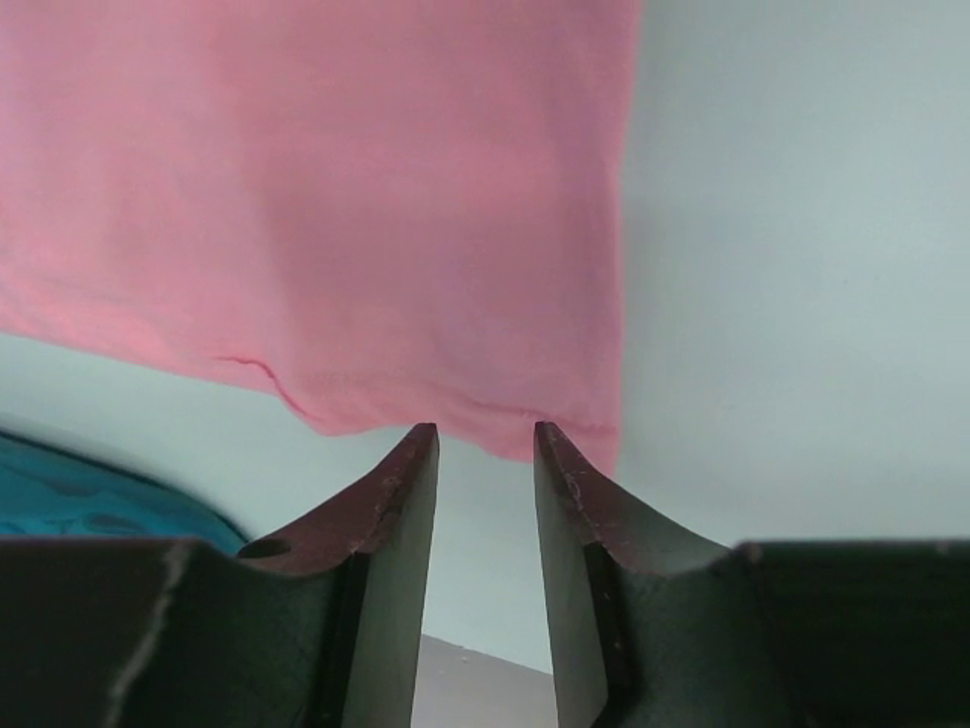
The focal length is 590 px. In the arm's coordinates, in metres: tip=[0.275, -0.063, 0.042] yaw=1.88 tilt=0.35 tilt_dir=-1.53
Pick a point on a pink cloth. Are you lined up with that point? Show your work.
Pink cloth: pixel (341, 205)
Spot straight below the gripper: (519, 358)
Gap right in the image ≈ -0.048 m
Gap up in the image ≈ 0.041 m
Image right, in the arm's axes = (cos(yaw), sin(yaw)) = (cos(1.88), sin(1.88)) = (-0.304, 0.953)
Image up, in the arm's axes = (-sin(yaw), cos(yaw)) = (-0.953, -0.304)
Move = gap right × image right + gap up × image up = -0.048 × (-0.304, 0.953) + 0.041 × (-0.953, -0.304) = (-0.024, -0.058) m
New position = tip + move = (0.275, -0.063) + (-0.024, -0.058) = (0.251, -0.121) m
Distance to move = √((-0.024)² + (-0.058)²) = 0.063 m
Lined up (within 0.02 m)? 0.063 ≥ 0.02, so no
